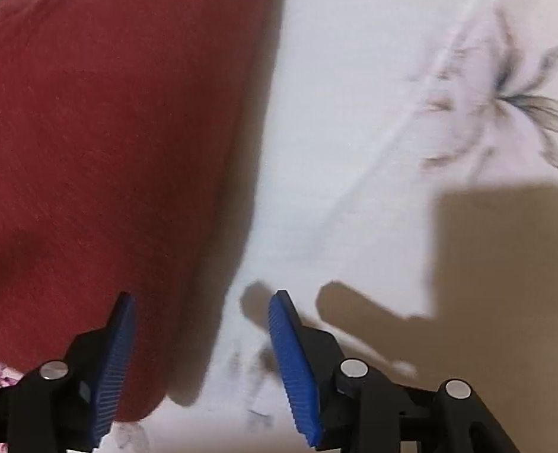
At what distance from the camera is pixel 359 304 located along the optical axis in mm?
153

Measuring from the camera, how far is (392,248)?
0.155 meters

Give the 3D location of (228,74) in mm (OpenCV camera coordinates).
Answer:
(-23, -75, 168)

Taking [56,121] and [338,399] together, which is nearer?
[338,399]

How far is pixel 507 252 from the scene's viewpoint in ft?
0.431

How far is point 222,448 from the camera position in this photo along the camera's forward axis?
6.06 inches

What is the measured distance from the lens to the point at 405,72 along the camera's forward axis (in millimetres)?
164

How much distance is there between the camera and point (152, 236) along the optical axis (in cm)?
14.9

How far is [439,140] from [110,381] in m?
0.160

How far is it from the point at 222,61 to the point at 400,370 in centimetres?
16.2

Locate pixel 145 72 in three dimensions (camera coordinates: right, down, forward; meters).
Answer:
(-0.059, -0.071, 0.149)

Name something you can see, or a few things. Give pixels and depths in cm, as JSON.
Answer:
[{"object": "floral sheet", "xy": [439, 99], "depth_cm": 15.7}]

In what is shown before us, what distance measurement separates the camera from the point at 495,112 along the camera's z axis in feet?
0.474

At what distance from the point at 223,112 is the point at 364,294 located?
107 millimetres

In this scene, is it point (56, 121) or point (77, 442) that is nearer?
point (77, 442)

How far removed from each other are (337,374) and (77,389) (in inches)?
2.38

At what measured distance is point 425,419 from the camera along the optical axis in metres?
0.073

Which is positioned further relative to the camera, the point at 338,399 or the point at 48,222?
the point at 48,222
